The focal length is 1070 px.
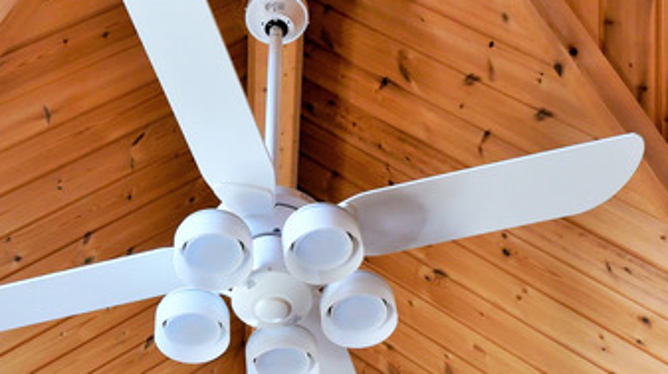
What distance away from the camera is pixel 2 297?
1641mm

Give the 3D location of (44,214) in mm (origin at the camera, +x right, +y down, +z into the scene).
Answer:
(-707, 67, 2566)

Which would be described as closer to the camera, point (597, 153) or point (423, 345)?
point (597, 153)

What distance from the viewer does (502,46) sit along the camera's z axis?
91.5 inches

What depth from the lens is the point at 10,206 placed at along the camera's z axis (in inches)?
97.3

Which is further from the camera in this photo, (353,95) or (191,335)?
(353,95)

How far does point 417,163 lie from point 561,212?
1.18 m

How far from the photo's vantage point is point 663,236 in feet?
7.34

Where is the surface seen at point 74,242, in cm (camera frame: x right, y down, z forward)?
(-67, 14, 270)

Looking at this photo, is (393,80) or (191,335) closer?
(191,335)

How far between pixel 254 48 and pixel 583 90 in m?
0.83

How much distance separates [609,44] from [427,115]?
0.62 metres

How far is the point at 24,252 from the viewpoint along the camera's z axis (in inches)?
102

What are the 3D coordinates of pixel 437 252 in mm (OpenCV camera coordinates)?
(268, 172, 2837)

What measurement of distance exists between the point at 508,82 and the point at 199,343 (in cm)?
105

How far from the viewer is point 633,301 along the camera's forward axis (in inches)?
95.7

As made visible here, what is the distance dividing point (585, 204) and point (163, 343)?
26.3 inches

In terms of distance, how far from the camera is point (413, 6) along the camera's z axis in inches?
97.0

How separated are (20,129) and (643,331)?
1468mm

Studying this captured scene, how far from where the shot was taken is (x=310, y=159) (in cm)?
305

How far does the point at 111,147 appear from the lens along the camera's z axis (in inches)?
103

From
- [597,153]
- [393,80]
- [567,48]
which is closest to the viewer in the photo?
[597,153]

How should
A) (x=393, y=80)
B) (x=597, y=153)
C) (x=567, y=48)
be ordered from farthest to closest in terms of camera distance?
(x=393, y=80) > (x=567, y=48) > (x=597, y=153)
